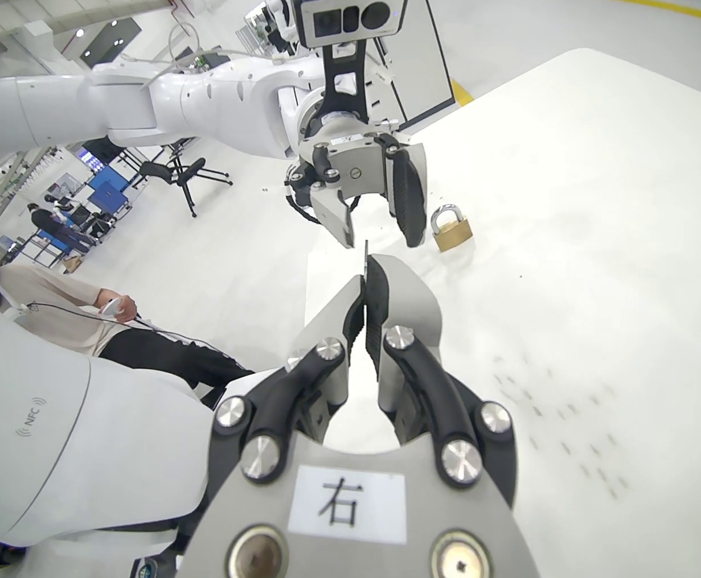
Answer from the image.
[request] Quick sanity check: point (412, 24) more than 3.7 meters out from the camera? Format: JSON
[reply] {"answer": false}
[request] Let me know the depth of point (127, 258). (in metres) Format: JSON
[reply] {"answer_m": 4.11}
[request] what is distance of point (646, 128) to the camera
(in metres) Format: JSON
[reply] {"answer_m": 0.27}
[request] Measure point (210, 9) to point (412, 24), straight line. (in metres) Format: JSON
[reply] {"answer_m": 4.86}
[request] how far away is point (210, 9) from the camera in this shot
(in metres) Format: JSON
[reply] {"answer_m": 4.01}
[request] How much depth separates point (283, 285) from point (105, 248) (metres)? Format: JSON
[reply] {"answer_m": 2.77}
[request] Along the viewing direction, how far away is point (471, 61) (metres)? Format: JSON
[reply] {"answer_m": 2.19}
